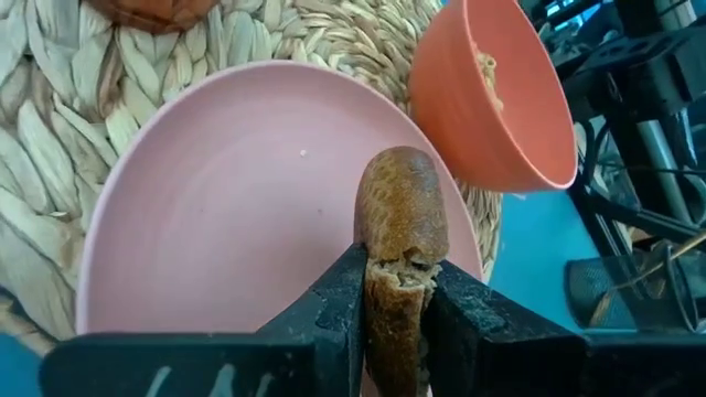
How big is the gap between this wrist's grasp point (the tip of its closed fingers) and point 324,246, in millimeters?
79

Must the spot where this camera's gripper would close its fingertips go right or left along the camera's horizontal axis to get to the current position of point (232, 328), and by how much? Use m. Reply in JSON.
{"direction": "left", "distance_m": 0.059}

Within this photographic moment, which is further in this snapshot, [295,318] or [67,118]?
[67,118]

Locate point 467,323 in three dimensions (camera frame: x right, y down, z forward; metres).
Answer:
(0.019, 0.021, 0.062)

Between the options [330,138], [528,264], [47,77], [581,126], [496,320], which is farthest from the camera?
[581,126]

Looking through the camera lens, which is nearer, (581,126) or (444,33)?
(444,33)

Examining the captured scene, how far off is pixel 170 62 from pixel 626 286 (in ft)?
1.50

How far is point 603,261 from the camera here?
0.41 m

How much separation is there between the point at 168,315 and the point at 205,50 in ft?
0.40

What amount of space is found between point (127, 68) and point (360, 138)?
4.51 inches

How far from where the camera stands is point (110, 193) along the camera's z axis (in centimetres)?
10.7

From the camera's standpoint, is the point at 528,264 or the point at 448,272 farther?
the point at 528,264

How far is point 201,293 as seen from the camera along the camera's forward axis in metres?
0.14

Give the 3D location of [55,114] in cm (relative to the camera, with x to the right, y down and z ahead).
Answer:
(-10.6, -3.1, 12.4)

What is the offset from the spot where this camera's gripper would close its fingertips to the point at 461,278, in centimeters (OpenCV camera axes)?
(1.4, -0.2, -2.9)

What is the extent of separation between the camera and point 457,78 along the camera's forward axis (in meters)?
0.19

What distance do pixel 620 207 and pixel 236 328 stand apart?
522mm

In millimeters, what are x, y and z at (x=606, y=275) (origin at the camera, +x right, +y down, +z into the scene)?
(279, 82, 394)

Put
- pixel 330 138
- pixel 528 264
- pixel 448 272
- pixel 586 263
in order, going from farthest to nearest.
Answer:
pixel 586 263, pixel 528 264, pixel 330 138, pixel 448 272

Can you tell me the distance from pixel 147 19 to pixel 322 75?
78 millimetres

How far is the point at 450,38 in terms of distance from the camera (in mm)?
196

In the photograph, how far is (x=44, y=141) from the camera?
0.12 m

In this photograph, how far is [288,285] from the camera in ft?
0.54

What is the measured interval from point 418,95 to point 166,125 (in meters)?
0.15

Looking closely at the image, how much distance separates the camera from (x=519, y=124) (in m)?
0.29

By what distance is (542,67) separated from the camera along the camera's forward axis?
0.28 meters

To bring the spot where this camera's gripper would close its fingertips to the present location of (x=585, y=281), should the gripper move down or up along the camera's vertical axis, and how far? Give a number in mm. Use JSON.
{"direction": "down", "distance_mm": 72}
